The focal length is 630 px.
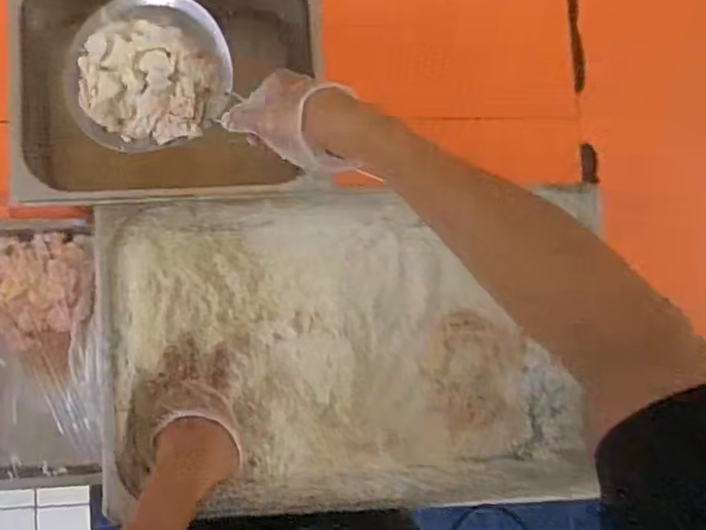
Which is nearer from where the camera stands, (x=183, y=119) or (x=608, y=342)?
(x=608, y=342)

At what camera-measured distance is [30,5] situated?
627 millimetres

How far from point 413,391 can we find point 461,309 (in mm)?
116

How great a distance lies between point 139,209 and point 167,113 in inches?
3.97

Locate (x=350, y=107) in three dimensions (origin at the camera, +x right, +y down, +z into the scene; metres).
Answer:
(-0.006, -0.134, 0.561)

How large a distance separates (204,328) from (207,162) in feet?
0.651

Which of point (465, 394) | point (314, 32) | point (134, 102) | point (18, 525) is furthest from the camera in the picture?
point (18, 525)

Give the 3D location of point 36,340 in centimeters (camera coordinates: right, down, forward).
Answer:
(-36.4, 8.7, 67.2)

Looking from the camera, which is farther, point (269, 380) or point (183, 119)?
point (269, 380)

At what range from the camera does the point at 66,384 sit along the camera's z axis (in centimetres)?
67.1

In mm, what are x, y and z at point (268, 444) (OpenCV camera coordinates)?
(-98, 207, 709)

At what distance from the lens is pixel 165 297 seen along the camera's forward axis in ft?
2.351

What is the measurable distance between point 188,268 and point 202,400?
0.167m

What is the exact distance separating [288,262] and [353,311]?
10.2 centimetres

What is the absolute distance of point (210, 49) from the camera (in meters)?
0.636

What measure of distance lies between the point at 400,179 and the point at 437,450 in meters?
0.377

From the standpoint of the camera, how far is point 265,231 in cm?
75.5

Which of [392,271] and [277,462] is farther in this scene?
[392,271]

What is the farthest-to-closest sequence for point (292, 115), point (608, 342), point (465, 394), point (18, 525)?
point (18, 525)
point (465, 394)
point (292, 115)
point (608, 342)

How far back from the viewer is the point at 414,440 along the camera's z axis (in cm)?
77.6

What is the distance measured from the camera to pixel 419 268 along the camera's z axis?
2.639ft

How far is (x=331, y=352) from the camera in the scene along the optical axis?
2.536 feet

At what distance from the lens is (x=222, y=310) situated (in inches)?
28.90
